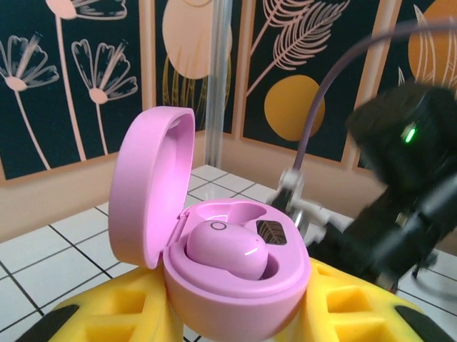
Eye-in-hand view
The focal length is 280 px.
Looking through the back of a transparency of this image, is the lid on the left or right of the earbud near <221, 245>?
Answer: right
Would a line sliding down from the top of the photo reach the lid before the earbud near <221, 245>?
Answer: yes
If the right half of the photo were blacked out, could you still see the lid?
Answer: yes
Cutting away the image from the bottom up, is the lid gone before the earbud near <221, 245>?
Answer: no
